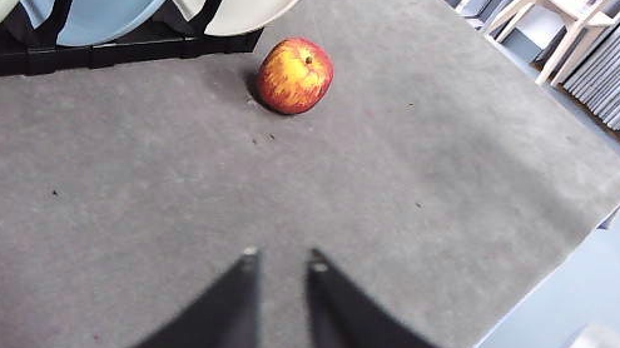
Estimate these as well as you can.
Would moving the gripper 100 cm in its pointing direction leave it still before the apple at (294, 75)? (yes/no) No.
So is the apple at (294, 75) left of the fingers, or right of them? Right.
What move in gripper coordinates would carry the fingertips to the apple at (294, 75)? Right: 1.1 cm, down: 4.9 cm, forward: 42.2 cm.
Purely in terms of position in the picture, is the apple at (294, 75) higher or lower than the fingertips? Higher.
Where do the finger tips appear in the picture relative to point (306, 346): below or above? Above.
